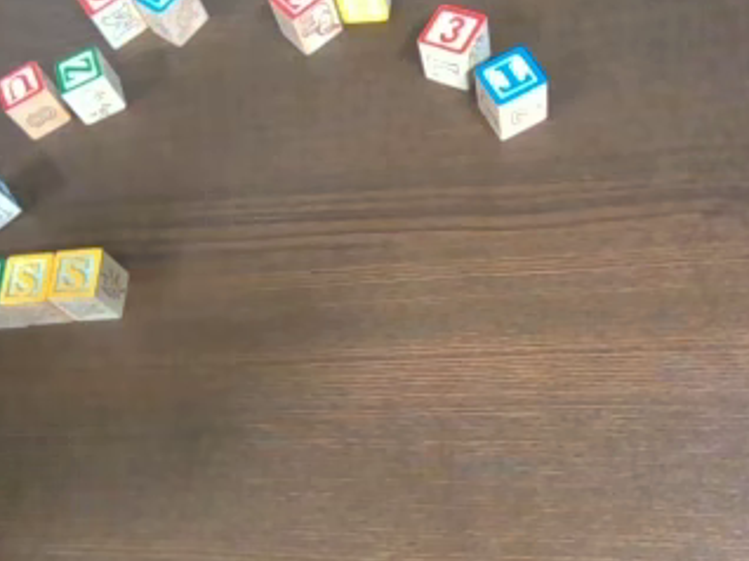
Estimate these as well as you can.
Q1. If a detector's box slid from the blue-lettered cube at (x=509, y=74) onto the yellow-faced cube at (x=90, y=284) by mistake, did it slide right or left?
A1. left

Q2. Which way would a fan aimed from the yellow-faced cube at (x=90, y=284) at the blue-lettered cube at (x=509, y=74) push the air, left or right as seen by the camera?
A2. right

